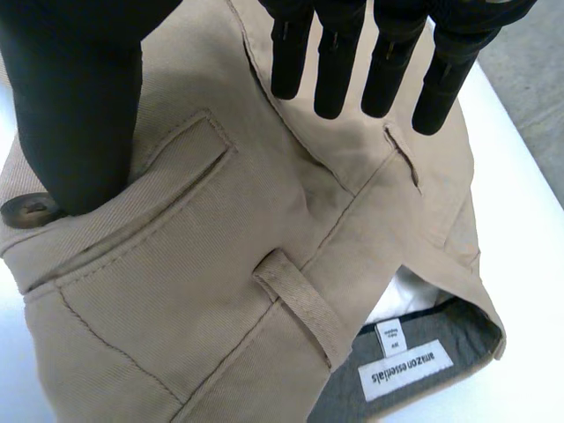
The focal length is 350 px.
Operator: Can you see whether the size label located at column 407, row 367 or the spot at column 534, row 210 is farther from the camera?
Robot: The spot at column 534, row 210.
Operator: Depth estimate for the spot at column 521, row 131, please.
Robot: 52.7 cm.
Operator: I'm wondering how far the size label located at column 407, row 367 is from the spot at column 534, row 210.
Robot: 33.7 cm.
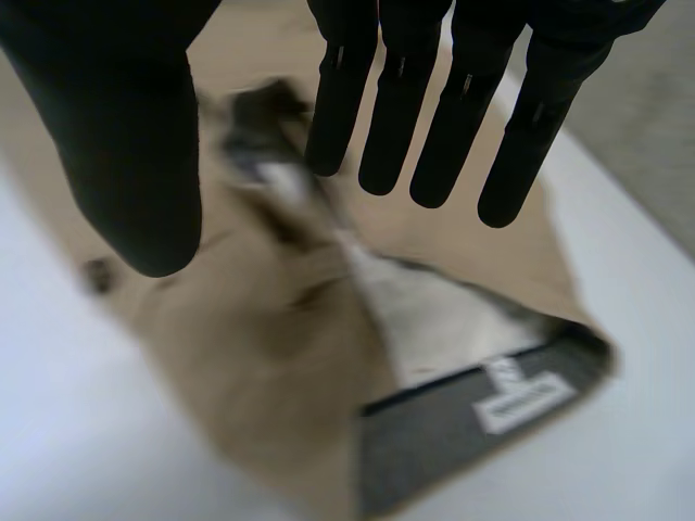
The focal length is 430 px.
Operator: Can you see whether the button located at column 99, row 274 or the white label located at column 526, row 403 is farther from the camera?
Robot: The white label.
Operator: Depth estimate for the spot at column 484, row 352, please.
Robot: 27.2 cm.
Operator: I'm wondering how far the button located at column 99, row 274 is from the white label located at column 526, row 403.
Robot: 25.2 cm.
